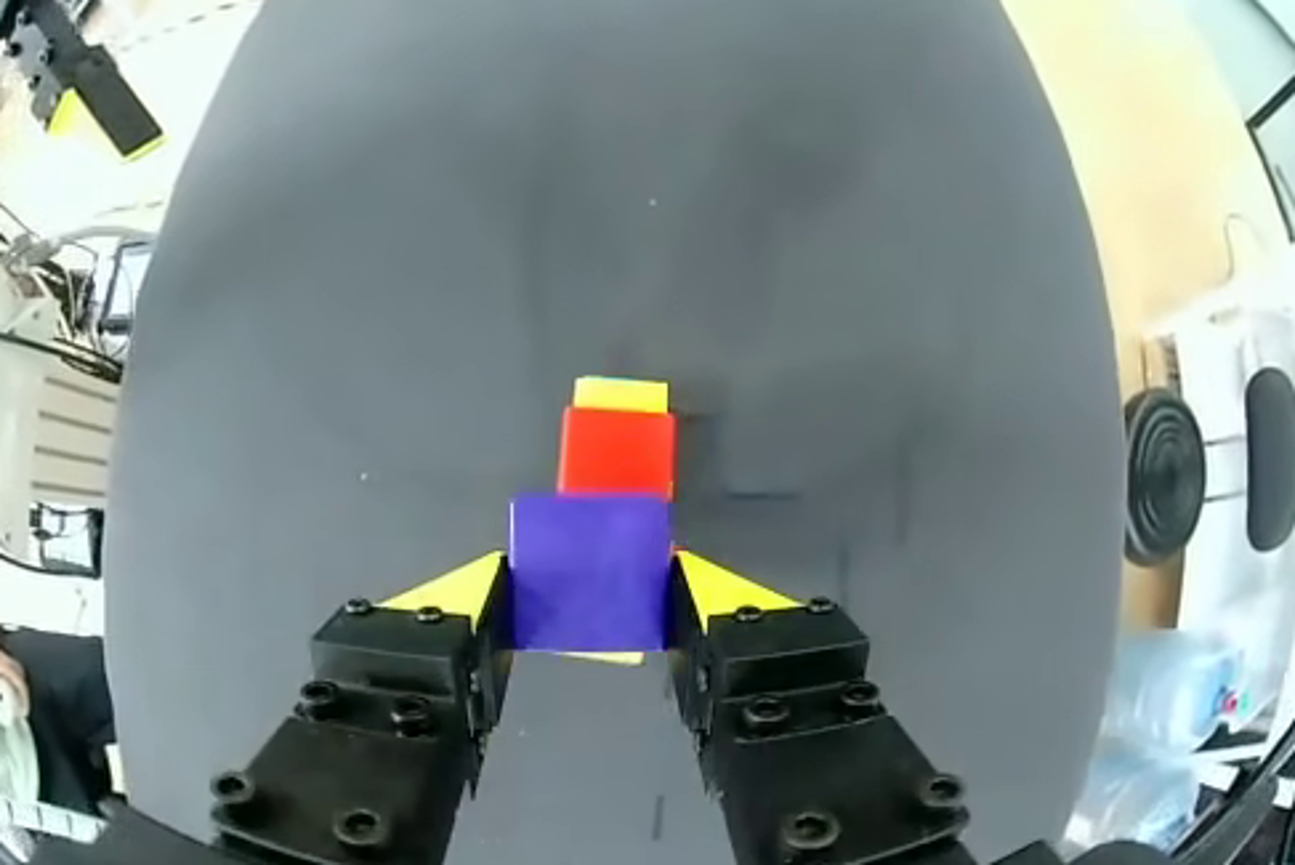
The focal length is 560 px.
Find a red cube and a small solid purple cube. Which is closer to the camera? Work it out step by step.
Red cube: at (620, 453), depth: about 14.7 cm
Small solid purple cube: at (588, 554), depth: about 9.8 cm
Compare the depths: 9.8 < 14.7
Closer to the camera: small solid purple cube
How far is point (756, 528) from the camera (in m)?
0.250
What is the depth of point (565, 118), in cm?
31.2
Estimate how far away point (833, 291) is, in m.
0.277
